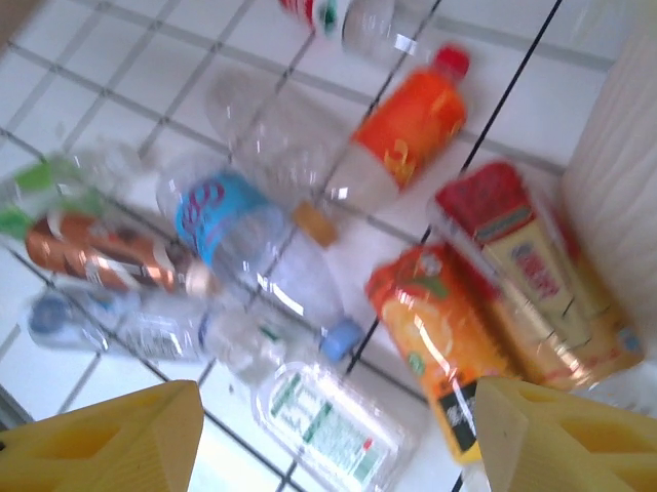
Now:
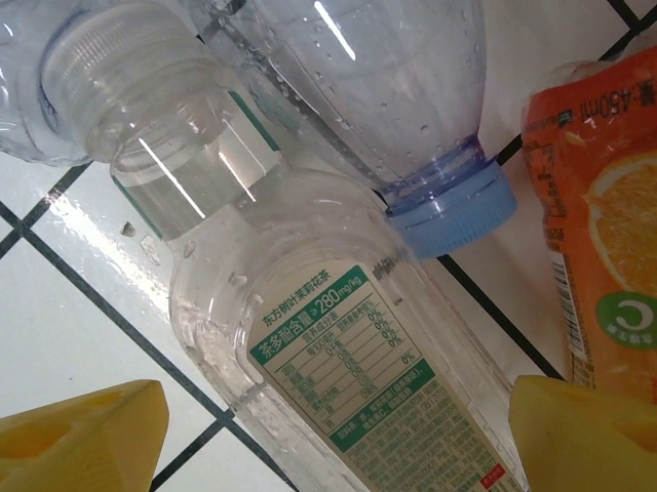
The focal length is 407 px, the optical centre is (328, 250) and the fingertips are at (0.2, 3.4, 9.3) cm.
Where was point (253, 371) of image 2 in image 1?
[272, 422]
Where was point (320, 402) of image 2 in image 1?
[296, 425]
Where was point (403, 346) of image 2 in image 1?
[319, 398]
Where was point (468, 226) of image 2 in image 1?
[343, 343]
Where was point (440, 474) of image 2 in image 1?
[346, 446]
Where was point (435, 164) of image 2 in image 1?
[328, 323]
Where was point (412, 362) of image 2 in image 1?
[323, 403]
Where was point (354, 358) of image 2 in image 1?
[303, 407]
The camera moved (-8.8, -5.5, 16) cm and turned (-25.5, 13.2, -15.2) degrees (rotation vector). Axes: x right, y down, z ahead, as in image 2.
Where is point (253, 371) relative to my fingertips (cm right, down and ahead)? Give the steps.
In image 1: (272, 422)
Lens distortion: small
With the camera's turn undone = (272, 422) rotated by (25.5, -13.2, 15.2) degrees = (159, 205)
Parallax in y = 205 - 371 = -166 px
Pixels from centre = 205 - 250 = -45 px
Depth = (focal length * move down - pixels from centre * move ahead) / parallax = (407 * (-5.5) - (-45) * 16) / (-166) = (-2238.5 - (-720)) / (-166) = -1518.5 / (-166) = 9.1 cm
Right of the camera = (x - centre x) * depth / focal length = (253 - 328) * 9.1 / 407 = -1.7 cm
Down from the camera = (y - centre y) * depth / focal length = (371 - 250) * 9.1 / 407 = 2.7 cm
From the fingertips = (right, down, depth) - fingertips = (-1.7, 2.7, 9.1) - (0.2, 3.4, 9.3) = (-1.9, -0.7, -0.2) cm
Would the fingertips close on that exact spot? yes
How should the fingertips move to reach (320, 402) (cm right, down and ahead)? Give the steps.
In image 1: (296, 425)
Lens distortion: small
With the camera's turn undone = (296, 425) rotated by (25.5, -13.2, 15.2) degrees = (183, 213)
Parallax in y = 213 - 402 = -189 px
Pixels from centre = 213 - 250 = -37 px
Depth = (focal length * move down - pixels from centre * move ahead) / parallax = (407 * (-5.5) - (-37) * 16) / (-189) = (-2238.5 - (-592)) / (-189) = -1646.5 / (-189) = 8.7 cm
Right of the camera = (x - centre x) * depth / focal length = (320 - 328) * 8.7 / 407 = -0.2 cm
Down from the camera = (y - centre y) * depth / focal length = (402 - 250) * 8.7 / 407 = 3.2 cm
From the fingertips = (right, down, depth) - fingertips = (-0.2, 3.2, 8.7) - (0.2, 3.4, 9.3) = (-0.4, -0.2, -0.6) cm
Would the fingertips close on that exact spot? yes
